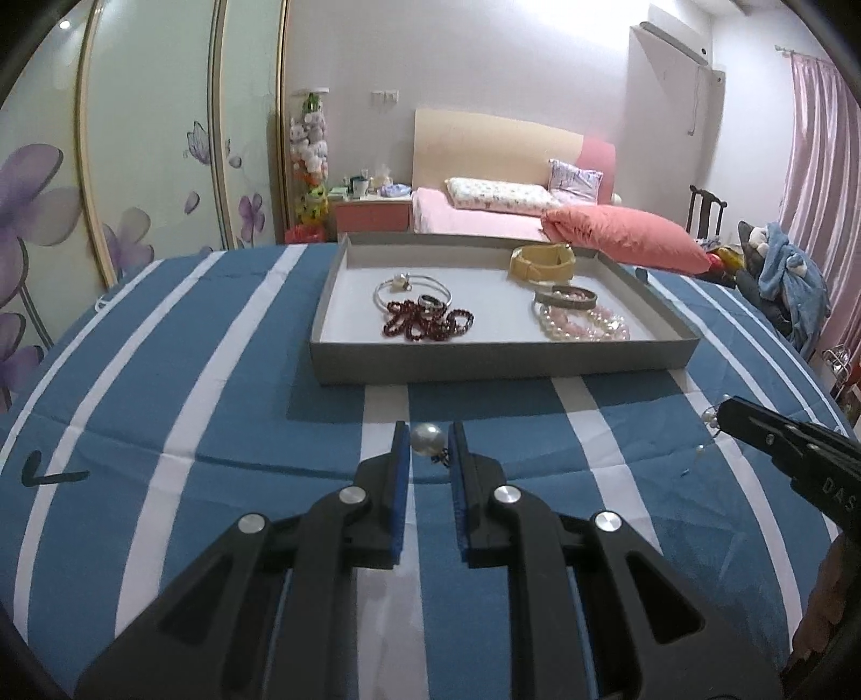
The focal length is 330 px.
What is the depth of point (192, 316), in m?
0.268
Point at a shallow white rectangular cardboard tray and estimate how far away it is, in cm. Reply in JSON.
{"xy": [506, 343], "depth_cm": 20.4}
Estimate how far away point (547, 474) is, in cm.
16.8
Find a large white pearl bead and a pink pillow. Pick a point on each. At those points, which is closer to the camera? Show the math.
Large white pearl bead: at (425, 438), depth ≈ 11.5 cm
Pink pillow: at (635, 237), depth ≈ 106.3 cm
Comparison: 11.5 < 106.3
Closer to the camera: large white pearl bead
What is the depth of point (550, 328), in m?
0.271
